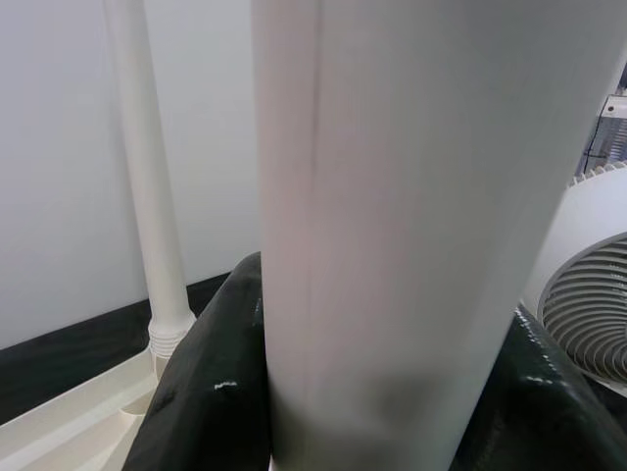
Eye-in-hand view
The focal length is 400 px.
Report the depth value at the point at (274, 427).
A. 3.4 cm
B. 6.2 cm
B. 6.2 cm
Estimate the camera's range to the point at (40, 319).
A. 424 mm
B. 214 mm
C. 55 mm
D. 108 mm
A. 424 mm
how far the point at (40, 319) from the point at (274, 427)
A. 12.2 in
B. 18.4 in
B. 18.4 in
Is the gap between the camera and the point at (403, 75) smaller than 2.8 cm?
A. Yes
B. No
B. No
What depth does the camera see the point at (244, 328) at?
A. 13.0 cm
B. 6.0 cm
B. 6.0 cm
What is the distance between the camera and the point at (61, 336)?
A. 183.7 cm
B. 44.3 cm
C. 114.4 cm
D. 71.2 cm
B. 44.3 cm
